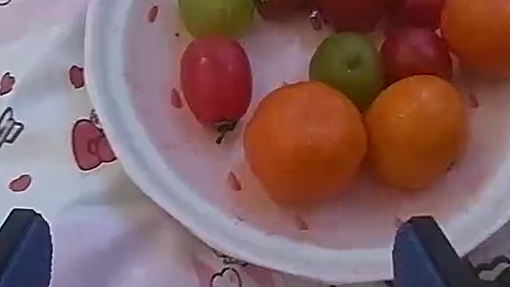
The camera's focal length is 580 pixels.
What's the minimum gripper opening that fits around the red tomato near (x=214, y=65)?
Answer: Approx. 0.027 meters
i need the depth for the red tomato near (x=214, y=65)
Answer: Approx. 0.222 meters
